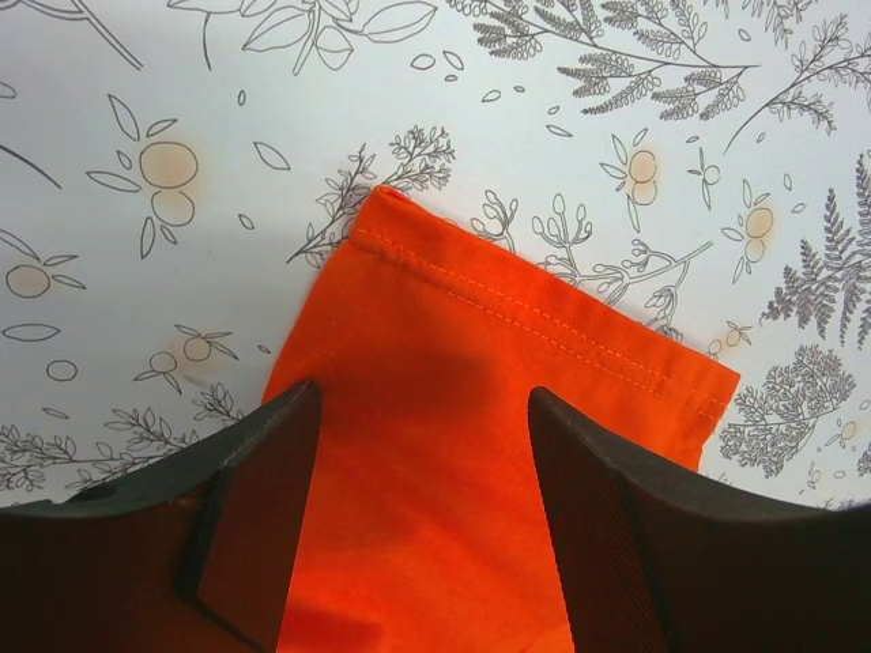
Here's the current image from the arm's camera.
<question>Could you work out how far sideways the hand must move to line up with the orange cloth @ (x=428, y=332)?</question>
<answer>right by 2 mm</answer>
<question>gripper pushed 40 mm where it points... still short of the orange cloth @ (x=428, y=332)?</question>
<answer>no</answer>
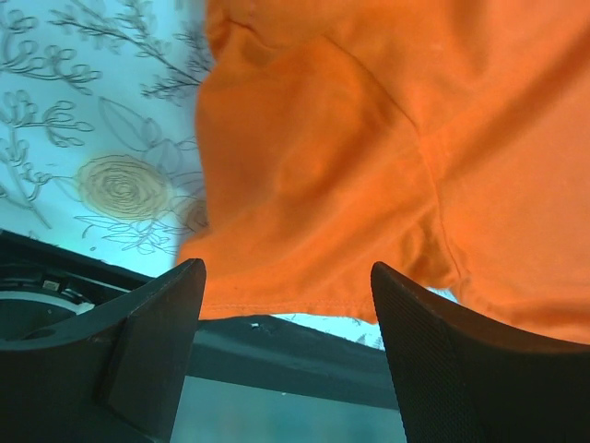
<question>Could you work out how far sideways the hand must move to line up with the orange cloth @ (x=408, y=134)?</question>
<answer>right by 50 mm</answer>
<question>gripper pushed 20 mm where it points... still short of the orange cloth @ (x=408, y=134)?</question>
<answer>yes</answer>
